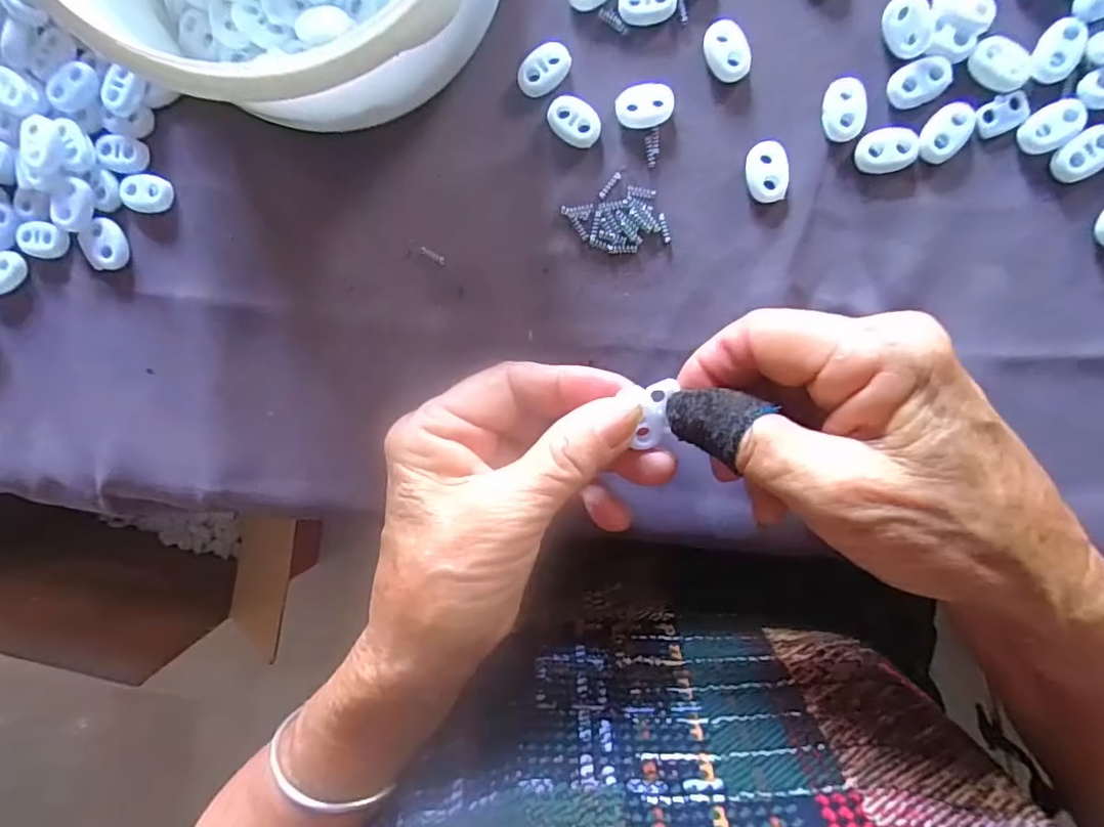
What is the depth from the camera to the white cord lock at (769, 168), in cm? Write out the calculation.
Edges: (767, 140), (767, 204)
True size across the line of sight ≈ 2.5 cm
Size in pixels = 204 - 140 = 64 px
Focal length ≈ 590 px
Depth = focal length · true size / size in pixels = 590 · 2.5 / 64 = 23.0 cm
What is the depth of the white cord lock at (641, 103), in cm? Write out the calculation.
Edges: (614, 106), (674, 106)
True size across the line of sight ≈ 2.4 cm
Size in pixels = 674 - 614 = 60 px
Depth = focal length · true size / size in pixels = 590 · 2.4 / 60 = 23.6 cm
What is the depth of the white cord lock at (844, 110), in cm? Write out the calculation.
Edges: (844, 77), (844, 143)
True size across the line of sight ≈ 2.5 cm
Size in pixels = 143 - 77 = 66 px
Depth = focal length · true size / size in pixels = 590 · 2.5 / 66 = 22.3 cm
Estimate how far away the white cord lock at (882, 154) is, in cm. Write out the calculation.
Edges: (853, 151), (918, 151)
True size across the line of sight ≈ 2.5 cm
Size in pixels = 918 - 853 = 65 px
Depth = focal length · true size / size in pixels = 590 · 2.5 / 65 = 22.7 cm
